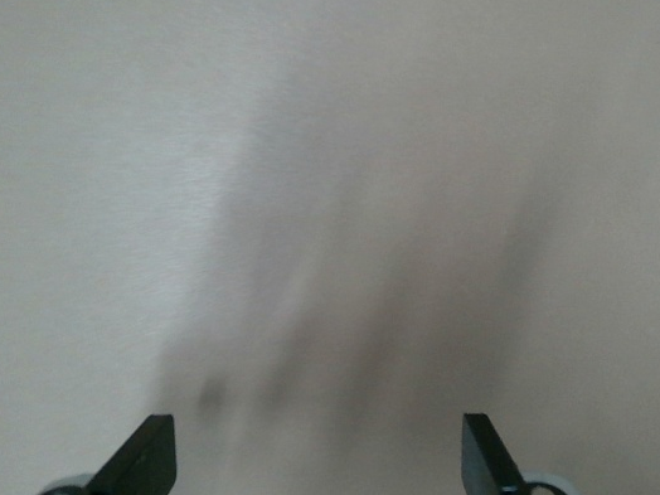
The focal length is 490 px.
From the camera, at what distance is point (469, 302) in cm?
17.2

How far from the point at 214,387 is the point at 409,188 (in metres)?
0.10

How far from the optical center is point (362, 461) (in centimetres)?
17.2

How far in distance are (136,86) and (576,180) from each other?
0.511 ft

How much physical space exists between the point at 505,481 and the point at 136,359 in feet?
0.39

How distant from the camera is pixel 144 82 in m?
0.16

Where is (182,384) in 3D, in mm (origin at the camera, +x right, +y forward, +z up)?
(-50, 167, -46)

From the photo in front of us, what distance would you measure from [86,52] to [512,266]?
16.1 cm

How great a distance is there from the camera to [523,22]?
16.8 centimetres

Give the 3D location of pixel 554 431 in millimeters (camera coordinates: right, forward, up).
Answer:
(82, 176, -67)

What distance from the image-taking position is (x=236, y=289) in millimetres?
167

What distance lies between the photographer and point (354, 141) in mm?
167

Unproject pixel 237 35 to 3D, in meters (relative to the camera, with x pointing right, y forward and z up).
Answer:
(-0.031, 0.162, 0.071)

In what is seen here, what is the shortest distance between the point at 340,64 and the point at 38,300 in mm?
127

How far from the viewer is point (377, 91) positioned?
166 millimetres

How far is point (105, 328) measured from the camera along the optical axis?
0.16 m

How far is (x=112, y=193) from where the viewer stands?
162 mm

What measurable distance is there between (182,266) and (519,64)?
13.7 centimetres
